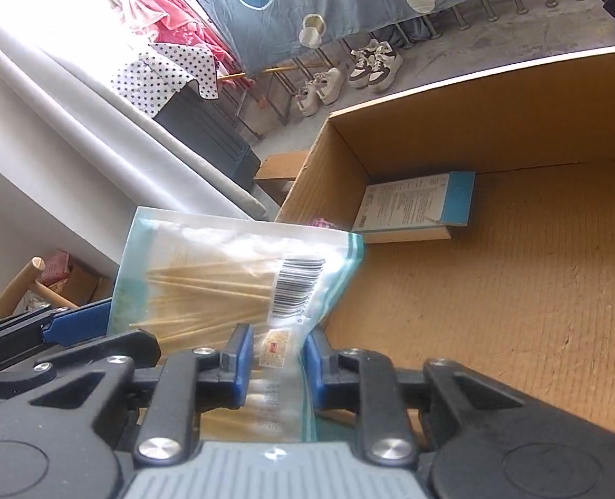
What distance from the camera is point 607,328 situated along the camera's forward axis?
22.9 centimetres

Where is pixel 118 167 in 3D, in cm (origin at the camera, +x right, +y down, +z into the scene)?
(-56.4, -24.8, 106.9)

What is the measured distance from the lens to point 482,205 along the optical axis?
14.46 inches

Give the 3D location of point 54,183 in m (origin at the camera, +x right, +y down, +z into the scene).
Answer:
(-0.764, -0.201, 1.007)

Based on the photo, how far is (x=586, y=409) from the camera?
0.21 m

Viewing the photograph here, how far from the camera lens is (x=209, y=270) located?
0.527ft

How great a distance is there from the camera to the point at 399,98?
34.9 centimetres

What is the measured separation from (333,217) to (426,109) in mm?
151

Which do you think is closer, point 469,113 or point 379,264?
point 469,113

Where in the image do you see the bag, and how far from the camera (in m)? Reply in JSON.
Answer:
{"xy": [227, 287], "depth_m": 0.155}

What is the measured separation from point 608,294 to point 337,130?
321 mm

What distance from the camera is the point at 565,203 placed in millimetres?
306

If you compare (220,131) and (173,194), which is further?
(220,131)

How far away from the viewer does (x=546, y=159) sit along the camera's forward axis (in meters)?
0.32

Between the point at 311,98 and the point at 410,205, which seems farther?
the point at 311,98

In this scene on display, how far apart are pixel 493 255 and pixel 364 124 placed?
0.613 ft

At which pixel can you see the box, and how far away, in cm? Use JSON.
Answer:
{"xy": [508, 88], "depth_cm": 28.1}

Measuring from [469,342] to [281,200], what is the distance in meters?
1.22

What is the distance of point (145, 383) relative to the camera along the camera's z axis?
0.257 feet
